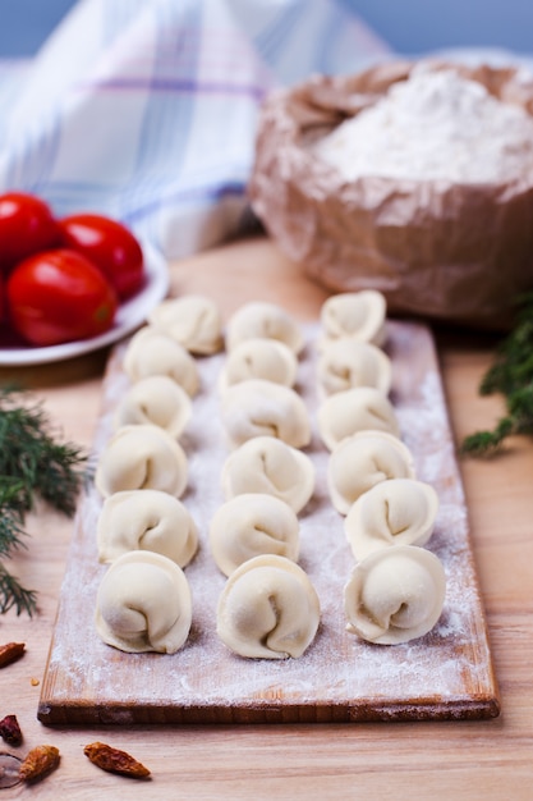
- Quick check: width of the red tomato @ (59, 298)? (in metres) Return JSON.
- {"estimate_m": 0.060}
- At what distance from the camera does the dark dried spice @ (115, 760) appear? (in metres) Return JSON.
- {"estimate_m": 0.586}
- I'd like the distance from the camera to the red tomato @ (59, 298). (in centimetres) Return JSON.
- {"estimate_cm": 82.2}
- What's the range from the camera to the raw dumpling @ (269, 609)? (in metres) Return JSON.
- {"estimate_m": 0.611}
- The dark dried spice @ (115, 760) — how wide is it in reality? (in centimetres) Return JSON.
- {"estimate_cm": 0.9}
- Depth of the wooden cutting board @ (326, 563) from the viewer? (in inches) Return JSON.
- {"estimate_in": 26.2}
